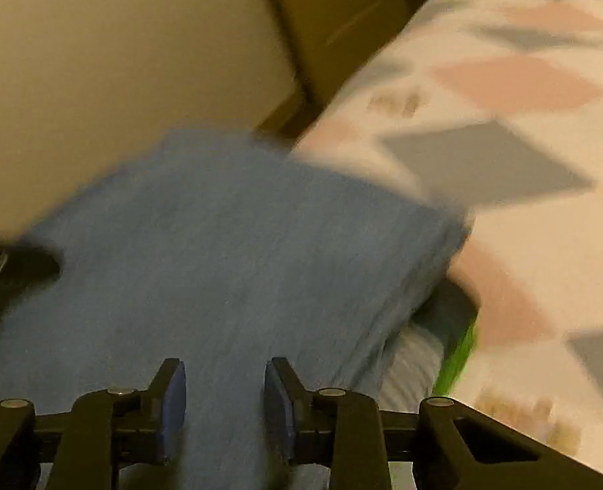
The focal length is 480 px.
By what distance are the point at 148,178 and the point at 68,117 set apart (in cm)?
93.0

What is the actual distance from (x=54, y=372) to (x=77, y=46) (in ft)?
3.482

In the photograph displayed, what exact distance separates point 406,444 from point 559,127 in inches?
17.64

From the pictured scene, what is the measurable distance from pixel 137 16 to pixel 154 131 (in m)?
0.326

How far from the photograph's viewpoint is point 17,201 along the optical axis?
1.011 metres

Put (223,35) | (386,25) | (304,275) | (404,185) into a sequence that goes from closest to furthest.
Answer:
(304,275) → (404,185) → (223,35) → (386,25)

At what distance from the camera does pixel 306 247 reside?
0.796 ft

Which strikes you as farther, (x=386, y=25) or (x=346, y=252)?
(x=386, y=25)

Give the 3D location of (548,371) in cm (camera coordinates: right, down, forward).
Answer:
(18.0, 8.6, 31.5)

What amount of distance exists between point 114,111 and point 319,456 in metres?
1.234

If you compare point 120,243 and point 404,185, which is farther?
point 404,185

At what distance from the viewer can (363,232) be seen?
0.792 ft

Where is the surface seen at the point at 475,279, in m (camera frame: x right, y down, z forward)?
(0.139, 0.026, 0.375)

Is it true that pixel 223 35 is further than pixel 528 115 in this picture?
Yes

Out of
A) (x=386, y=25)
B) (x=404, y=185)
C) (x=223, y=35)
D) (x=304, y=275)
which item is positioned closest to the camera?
(x=304, y=275)

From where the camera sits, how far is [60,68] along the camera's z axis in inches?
40.03

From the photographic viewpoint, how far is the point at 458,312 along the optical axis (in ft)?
0.932

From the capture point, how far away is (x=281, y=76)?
163.3 cm

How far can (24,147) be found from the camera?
0.995 meters

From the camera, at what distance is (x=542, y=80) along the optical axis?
49.6 centimetres

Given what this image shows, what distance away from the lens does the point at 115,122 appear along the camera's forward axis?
3.871ft

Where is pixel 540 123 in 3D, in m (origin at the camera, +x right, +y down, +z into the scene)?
(0.247, -0.122, 0.453)

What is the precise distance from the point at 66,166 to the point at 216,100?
0.525 meters
